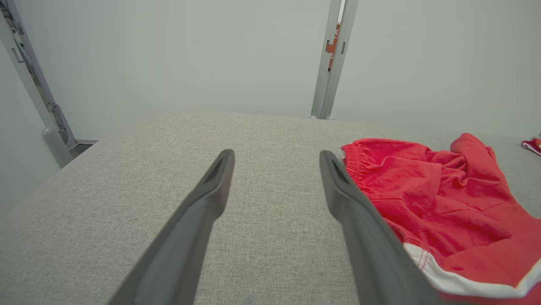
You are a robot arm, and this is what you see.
Which is closer to where the photo was taken from, the garment at 444,199 or the spot at pixel 104,91? Answer in a sentence. Comparing how far the garment at 444,199 and the spot at pixel 104,91 are from the camera, the nearer is the garment at 444,199.
How far do you reckon the spot at pixel 80,146 is from the garment at 444,199? (in millimetres) Answer in a sentence. In the real scene, the spot at pixel 80,146 and the garment at 444,199 are separated by 1194 millimeters, point to point.
The spot at pixel 234,54 or the spot at pixel 151,137: which one is nearer the camera? Answer in a sentence. Between the spot at pixel 151,137 and the spot at pixel 234,54, the nearer to the camera turns out to be the spot at pixel 151,137.
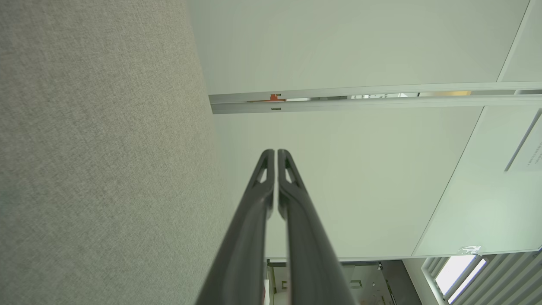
Which is closer to where the photo was taken from, the spot at pixel 445,44 or the spot at pixel 54,15? Answer in a sentence. Comparing how far the spot at pixel 445,44 and the spot at pixel 54,15 are from the camera, the nearer is the spot at pixel 54,15.
How far do you reckon the spot at pixel 54,15 is from the spot at pixel 446,54? (in millimetres) Answer in a sentence. In the real scene, the spot at pixel 54,15 and the spot at pixel 446,54 are separated by 865 millimeters, point to point.
The spot at pixel 484,172 or the spot at pixel 477,52: which one is nearer the camera? Answer in a sentence. Between the spot at pixel 477,52 and the spot at pixel 484,172, the nearer to the camera turns out to be the spot at pixel 477,52.
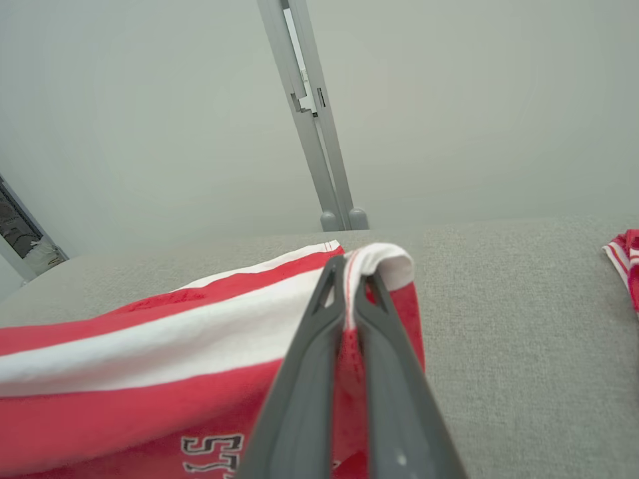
Which is closer to where the photo was taken from, the spot at pixel 601,352 or the spot at pixel 399,136? Answer in a sentence. Comparing how far the spot at pixel 601,352 and the spot at pixel 399,136 are from the camera, the nearer is the spot at pixel 601,352.
How far do you reckon the spot at pixel 601,352 is from the spot at pixel 70,58? (in millimetres) Answer in a sentence. In the real scene, the spot at pixel 601,352 and the spot at pixel 70,58 are separated by 1015 millimeters, point to point.
The spot at pixel 2,263 or the spot at pixel 470,354: which one is nearer the camera? Answer in a sentence. Between the spot at pixel 470,354 and the spot at pixel 2,263, the nearer to the camera turns out to be the spot at pixel 470,354.
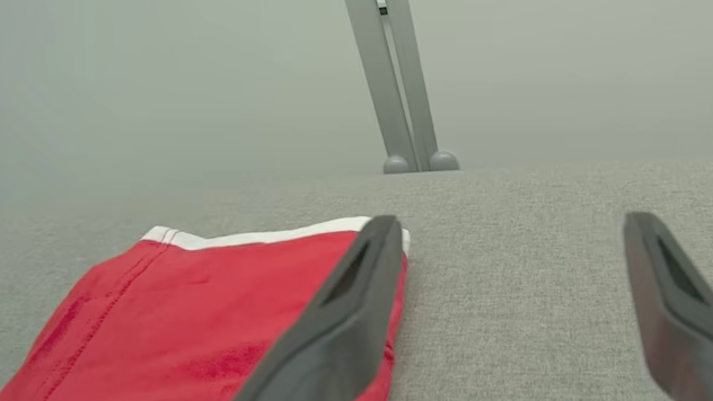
Which is closer to where the photo was taken from, the garment at 153,370 or the spot at pixel 654,185? Answer in a sentence. Comparing how far the garment at 153,370 and the spot at pixel 654,185 are from the camera, the nearer is the garment at 153,370.
How far do you reckon the garment at 153,370 is from the spot at pixel 422,292? (in millimetres) Answer in a sentence. In the real scene, the garment at 153,370 and the spot at pixel 422,292 are separated by 133 millimeters, point to point.
The spot at pixel 422,292 or the spot at pixel 669,348: which one is nearer the camera? Answer in a sentence. Between the spot at pixel 669,348 and the spot at pixel 422,292, the nearer to the camera turns out to be the spot at pixel 669,348.
